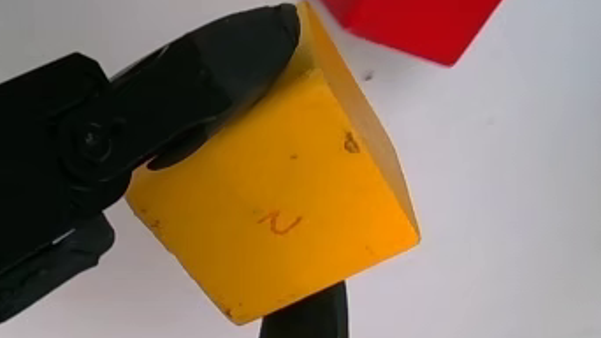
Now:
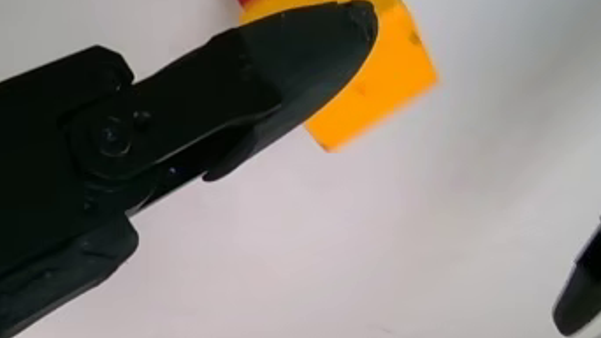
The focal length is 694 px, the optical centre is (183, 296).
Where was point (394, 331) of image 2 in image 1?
out of view
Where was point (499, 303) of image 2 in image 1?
out of view
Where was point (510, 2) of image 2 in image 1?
out of view
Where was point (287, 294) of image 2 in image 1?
out of view
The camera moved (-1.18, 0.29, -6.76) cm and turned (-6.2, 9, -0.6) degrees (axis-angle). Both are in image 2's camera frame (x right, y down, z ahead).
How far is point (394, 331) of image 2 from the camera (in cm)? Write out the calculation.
Same point in image 1: out of view, so can't triangulate
Estimated depth ≈ 70.0 cm
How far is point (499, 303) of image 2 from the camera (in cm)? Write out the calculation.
Same point in image 1: out of view, so can't triangulate
Estimated depth ≈ 70.9 cm
